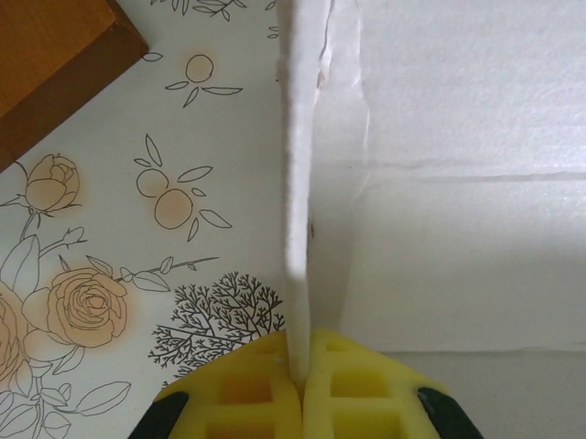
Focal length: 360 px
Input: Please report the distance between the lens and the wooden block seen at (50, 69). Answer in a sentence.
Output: The camera sees the wooden block seen at (50, 69) at a depth of 8.9 centimetres.
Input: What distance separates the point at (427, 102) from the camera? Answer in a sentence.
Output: The point at (427, 102) appears at a camera distance of 9.9 centimetres.
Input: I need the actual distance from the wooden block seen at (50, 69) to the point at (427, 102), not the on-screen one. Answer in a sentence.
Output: The wooden block seen at (50, 69) and the point at (427, 102) sit about 9.9 centimetres from each other.
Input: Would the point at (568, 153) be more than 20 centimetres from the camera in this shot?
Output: no
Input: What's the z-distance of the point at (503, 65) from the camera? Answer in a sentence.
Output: From where the picture was taken, the point at (503, 65) is about 9.8 centimetres away.
